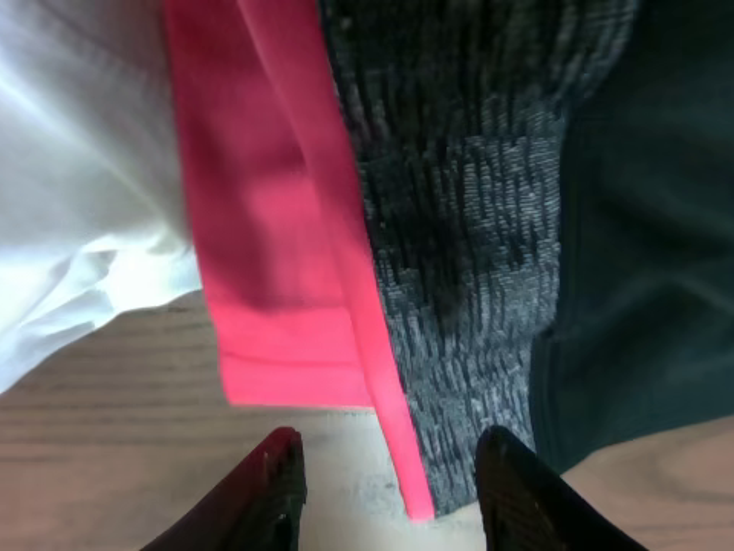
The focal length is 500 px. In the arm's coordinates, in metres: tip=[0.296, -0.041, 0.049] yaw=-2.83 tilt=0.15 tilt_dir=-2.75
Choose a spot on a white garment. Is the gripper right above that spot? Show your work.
White garment: pixel (46, 245)
Going straight down, the gripper lands at: (367, 346)
Offset right in the picture ~ -0.062 m
Offset up in the picture ~ 0.036 m
Picture right, in the arm's axes = (cos(yaw), sin(yaw)) = (cos(-2.83), sin(-2.83)) = (-0.952, -0.307)
Picture up, in the arm's axes = (-sin(yaw), cos(yaw)) = (0.307, -0.952)
Move = offset right * picture right + offset up * picture up = -0.062 * (-0.952, -0.307) + 0.036 * (0.307, -0.952) = (0.070, -0.015) m
Goal = tip + move = (0.296, -0.041) + (0.070, -0.015) = (0.366, -0.056) m
Length of the move = sqrt(0.070**2 + (-0.015)**2) = 0.072 m
Lined up (within 0.02 m)? 0.072 >= 0.02, so no
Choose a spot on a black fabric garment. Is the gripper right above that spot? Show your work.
Black fabric garment: pixel (719, 303)
Going straight down, the gripper lands at: (367, 346)
Offset right in the picture ~ 0.118 m
Offset up in the picture ~ -0.006 m (measured parallel to the ground, though from here the point appears above the landing spot)
Picture right, in the arm's axes = (cos(yaw), sin(yaw)) = (cos(-2.83), sin(-2.83)) = (-0.952, -0.307)
Picture up, in the arm's axes = (-sin(yaw), cos(yaw)) = (0.307, -0.952)
Move = offset right * picture right + offset up * picture up = 0.118 * (-0.952, -0.307) + (-0.006) * (0.307, -0.952) = (-0.114, -0.031) m
Goal = tip + move = (0.296, -0.041) + (-0.114, -0.031) = (0.182, -0.072) m
Length of the move = sqrt((-0.114)**2 + (-0.031)**2) = 0.118 m
Lined up (within 0.02 m)? 0.118 >= 0.02, so no
